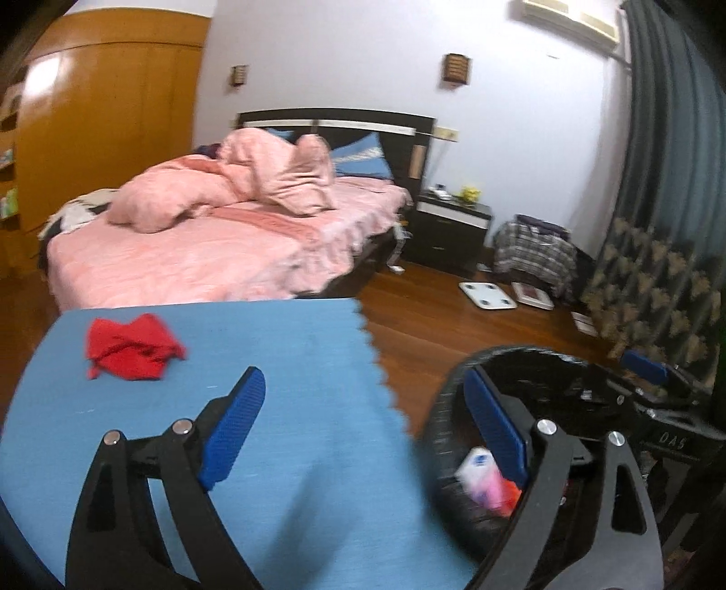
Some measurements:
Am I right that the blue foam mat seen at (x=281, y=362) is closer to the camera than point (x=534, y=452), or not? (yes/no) No
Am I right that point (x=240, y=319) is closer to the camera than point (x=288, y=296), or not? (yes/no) Yes
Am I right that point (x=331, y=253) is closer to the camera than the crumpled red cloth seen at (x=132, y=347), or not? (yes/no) No
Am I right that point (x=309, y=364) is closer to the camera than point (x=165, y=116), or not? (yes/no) Yes
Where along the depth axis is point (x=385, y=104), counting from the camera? 1800 mm
